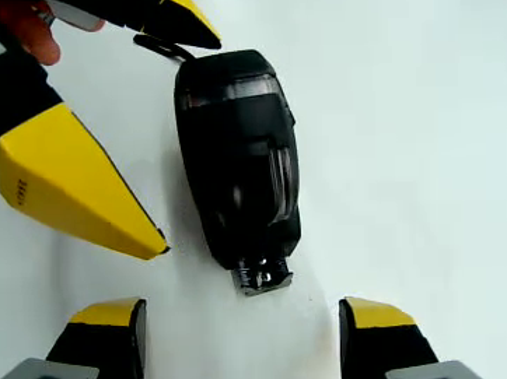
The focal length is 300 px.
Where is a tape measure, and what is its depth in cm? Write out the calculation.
Location: (237, 162)
Opposite edges: (190, 183), (297, 162)
Apparent size = sqrt((297 - 190)^2 + (183 - 162)^2) = 109 px
True size ≈ 4.4 cm
Distance from the camera = focal length * true size / apparent size = 300 * 4.4 / 109 = 12.1 cm
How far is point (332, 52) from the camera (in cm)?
25.1
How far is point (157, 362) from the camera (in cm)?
12.4
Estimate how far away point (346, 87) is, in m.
0.22
